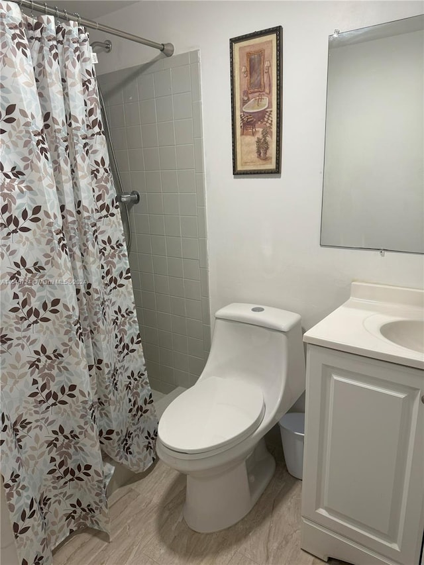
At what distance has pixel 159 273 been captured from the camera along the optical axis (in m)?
2.26

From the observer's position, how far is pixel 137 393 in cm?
183

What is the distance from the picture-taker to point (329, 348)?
123 centimetres

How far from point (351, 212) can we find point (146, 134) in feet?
3.75

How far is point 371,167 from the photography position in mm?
1500

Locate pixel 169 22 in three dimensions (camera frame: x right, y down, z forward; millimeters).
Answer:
(-198, -1205, 1847)

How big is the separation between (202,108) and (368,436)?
4.98 ft

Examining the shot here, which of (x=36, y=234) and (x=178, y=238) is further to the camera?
(x=178, y=238)

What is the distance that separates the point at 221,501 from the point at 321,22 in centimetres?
185

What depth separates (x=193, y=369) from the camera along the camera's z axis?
7.39 feet

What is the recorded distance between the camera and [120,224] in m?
1.65

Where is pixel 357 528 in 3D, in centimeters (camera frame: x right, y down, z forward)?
(48, 82, 132)

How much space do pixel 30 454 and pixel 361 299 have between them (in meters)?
1.36

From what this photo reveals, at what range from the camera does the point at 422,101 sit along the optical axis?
1.36 meters

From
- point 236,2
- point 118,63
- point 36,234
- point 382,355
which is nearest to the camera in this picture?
point 382,355

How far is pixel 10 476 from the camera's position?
1317 mm

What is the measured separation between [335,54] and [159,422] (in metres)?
1.52

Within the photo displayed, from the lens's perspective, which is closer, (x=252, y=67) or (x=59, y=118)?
(x=59, y=118)

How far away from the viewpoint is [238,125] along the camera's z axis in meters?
1.75

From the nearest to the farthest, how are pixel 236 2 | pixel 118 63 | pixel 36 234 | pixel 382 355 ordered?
pixel 382 355, pixel 36 234, pixel 236 2, pixel 118 63

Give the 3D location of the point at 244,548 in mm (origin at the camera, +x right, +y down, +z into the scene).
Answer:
(123, 996, 1495)

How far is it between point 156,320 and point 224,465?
1080 millimetres

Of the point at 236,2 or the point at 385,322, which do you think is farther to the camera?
the point at 236,2
